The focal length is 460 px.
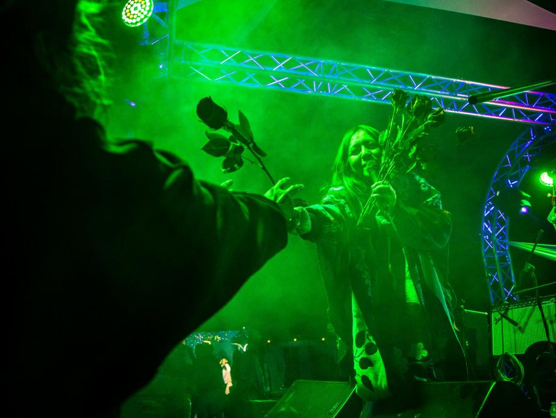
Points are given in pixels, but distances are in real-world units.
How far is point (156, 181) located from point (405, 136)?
1966 millimetres

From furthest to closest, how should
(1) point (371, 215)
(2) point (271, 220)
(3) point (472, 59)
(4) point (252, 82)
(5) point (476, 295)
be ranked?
1. (5) point (476, 295)
2. (3) point (472, 59)
3. (4) point (252, 82)
4. (1) point (371, 215)
5. (2) point (271, 220)

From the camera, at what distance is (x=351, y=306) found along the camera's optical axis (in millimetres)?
2744

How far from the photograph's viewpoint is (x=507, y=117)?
643 centimetres

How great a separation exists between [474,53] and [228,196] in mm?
6702

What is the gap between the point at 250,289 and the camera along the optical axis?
9.37m

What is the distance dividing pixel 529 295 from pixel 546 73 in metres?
3.50

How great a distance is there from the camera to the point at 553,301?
213 inches

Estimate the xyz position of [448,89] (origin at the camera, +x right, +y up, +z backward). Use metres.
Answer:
(2.32, 1.63, -6.27)

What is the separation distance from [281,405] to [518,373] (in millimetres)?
4070

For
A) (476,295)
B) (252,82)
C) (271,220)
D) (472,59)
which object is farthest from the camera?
(476,295)

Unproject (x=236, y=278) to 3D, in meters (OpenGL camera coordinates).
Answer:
(-0.10, -0.16, -1.07)

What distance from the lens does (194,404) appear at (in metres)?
6.68

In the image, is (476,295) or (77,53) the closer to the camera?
(77,53)

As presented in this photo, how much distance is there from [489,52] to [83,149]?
714 centimetres

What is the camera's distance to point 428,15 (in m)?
6.22

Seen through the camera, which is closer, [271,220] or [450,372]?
[271,220]

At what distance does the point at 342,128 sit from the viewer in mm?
7264

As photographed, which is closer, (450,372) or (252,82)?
(450,372)

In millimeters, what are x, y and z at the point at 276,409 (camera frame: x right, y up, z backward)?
(-8, -1309, -3012)

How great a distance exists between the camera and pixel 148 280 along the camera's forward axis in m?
0.87

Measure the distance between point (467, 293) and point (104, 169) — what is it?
8.35 metres

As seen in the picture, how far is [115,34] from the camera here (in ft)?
16.1
